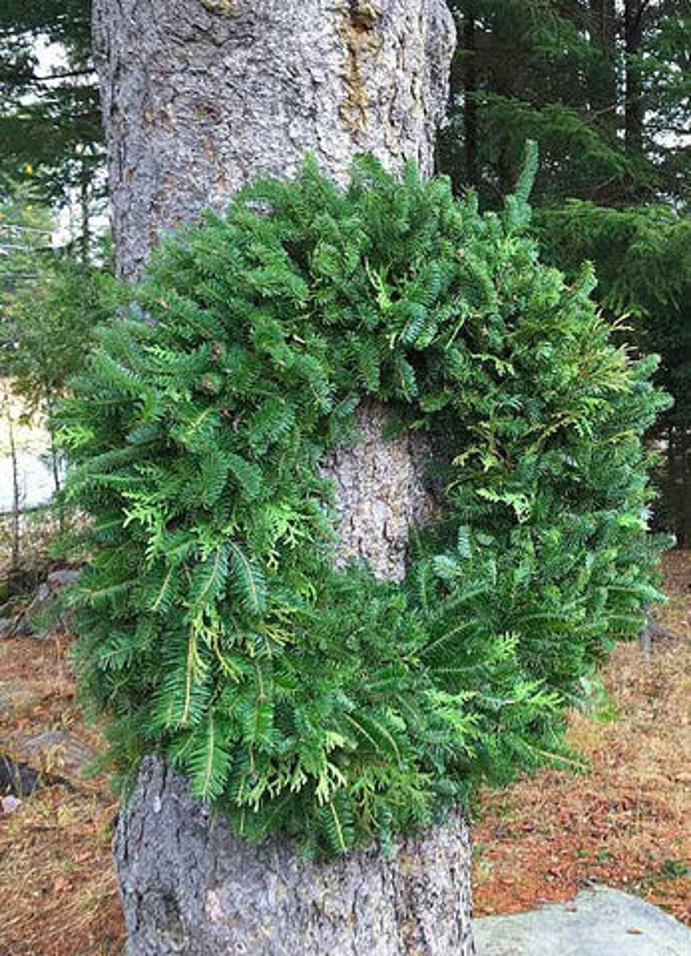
Q: 1 ft wide hole, the evergreen wreath at x=259, y=506 pass or not
Answer yes or no.
A: no
Q: What's the depth to the evergreen wreath at x=259, y=506? Roughly is fine. Reply in plain English.
A: The evergreen wreath at x=259, y=506 has a depth from the camera of 4 ft.
